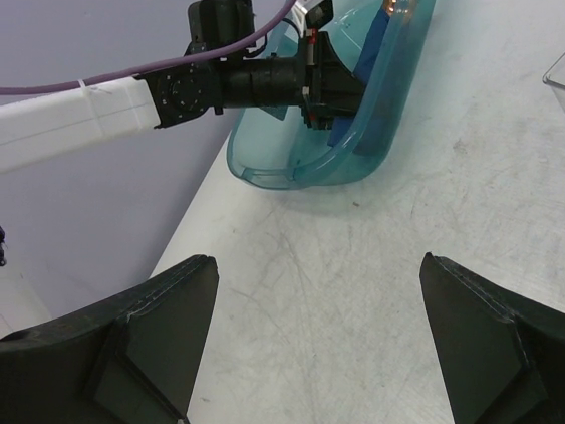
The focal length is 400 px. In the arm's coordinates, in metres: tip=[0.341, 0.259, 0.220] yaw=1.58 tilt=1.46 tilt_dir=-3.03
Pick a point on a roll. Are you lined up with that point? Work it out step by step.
Roll: at (376, 44)
Spot straight below the gripper: (514, 350)
Gap right in the image ≈ -0.048 m
Gap up in the image ≈ 0.338 m
Image right, in the arm's axes = (cos(yaw), sin(yaw)) = (cos(1.58), sin(1.58)) = (-0.009, 1.000)
Image up, in the arm's axes = (-sin(yaw), cos(yaw)) = (-1.000, -0.009)
Move = gap right · image right + gap up · image up = -0.048 · (-0.009, 1.000) + 0.338 · (-1.000, -0.009) = (-0.338, -0.051) m
Goal = tip + move = (0.341, 0.259) + (-0.338, -0.051) = (0.003, 0.208) m
Length of the move = √((-0.338)² + (-0.051)²) = 0.342 m
Lined up (within 0.02 m)? 0.342 ≥ 0.02, so no
